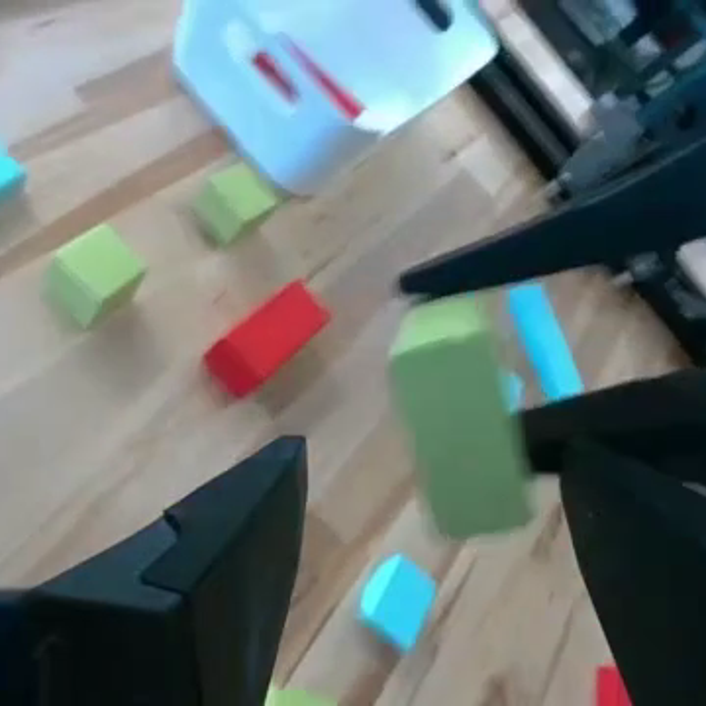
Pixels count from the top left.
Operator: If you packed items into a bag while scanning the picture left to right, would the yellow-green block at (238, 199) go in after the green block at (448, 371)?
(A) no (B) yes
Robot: A
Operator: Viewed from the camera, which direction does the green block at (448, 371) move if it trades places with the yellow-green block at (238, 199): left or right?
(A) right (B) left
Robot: B
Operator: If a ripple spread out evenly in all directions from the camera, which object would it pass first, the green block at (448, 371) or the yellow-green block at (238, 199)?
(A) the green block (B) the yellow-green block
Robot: A
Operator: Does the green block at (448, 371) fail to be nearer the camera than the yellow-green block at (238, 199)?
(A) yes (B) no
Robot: B
